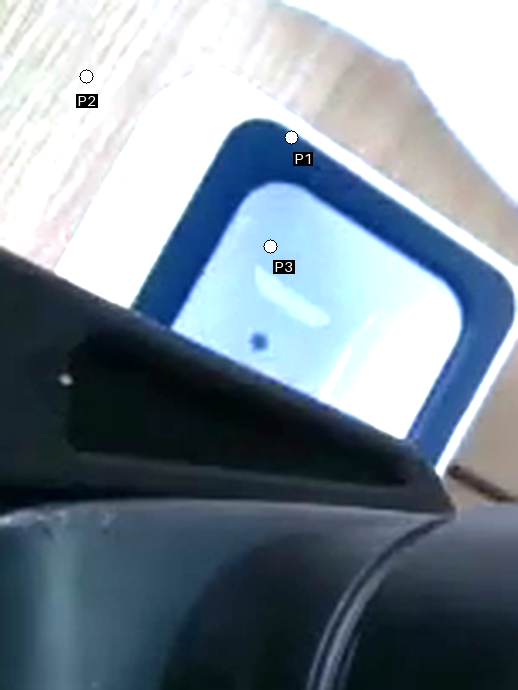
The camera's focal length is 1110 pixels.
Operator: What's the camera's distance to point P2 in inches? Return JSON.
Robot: {"estimate_in": 13.9}
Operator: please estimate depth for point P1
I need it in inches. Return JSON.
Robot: {"estimate_in": 14.2}
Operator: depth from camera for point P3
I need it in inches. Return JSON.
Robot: {"estimate_in": 14.0}
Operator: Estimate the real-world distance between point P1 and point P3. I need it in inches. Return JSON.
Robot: {"estimate_in": 1.3}
